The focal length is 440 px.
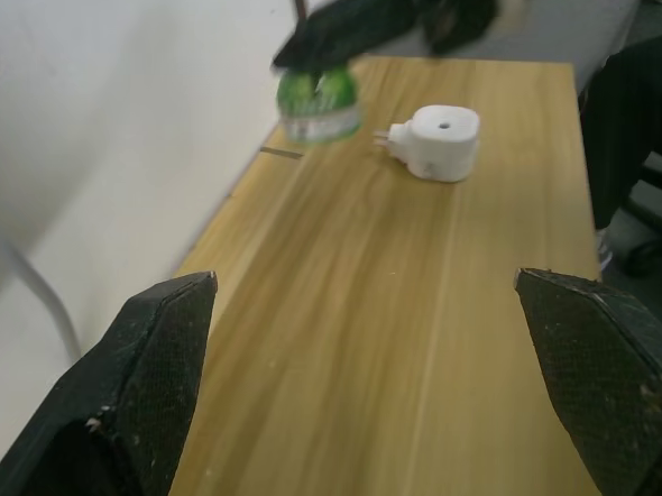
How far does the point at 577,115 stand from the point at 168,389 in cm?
46.5

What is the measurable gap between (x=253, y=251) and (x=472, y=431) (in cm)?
19.5

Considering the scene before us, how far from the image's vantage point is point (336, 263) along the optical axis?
31.8cm

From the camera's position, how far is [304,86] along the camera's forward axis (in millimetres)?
222

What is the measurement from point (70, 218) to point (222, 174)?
15.5 cm

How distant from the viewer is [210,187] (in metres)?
0.357

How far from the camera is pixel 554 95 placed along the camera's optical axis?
45.1 cm

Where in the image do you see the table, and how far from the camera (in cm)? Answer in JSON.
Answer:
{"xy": [421, 319], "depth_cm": 27.6}

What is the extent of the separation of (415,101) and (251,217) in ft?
0.745

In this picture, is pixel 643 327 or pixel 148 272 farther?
pixel 148 272

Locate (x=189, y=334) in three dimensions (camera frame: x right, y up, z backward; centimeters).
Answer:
(-2.7, -1.6, -8.3)

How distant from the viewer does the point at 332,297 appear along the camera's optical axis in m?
0.297

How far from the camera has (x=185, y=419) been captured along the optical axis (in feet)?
0.255

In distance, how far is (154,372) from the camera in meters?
0.067

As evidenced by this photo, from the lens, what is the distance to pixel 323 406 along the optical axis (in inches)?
9.63

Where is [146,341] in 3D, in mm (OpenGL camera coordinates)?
(-28, -14, -67)

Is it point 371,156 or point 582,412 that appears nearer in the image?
point 582,412

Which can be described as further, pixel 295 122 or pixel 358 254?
pixel 358 254
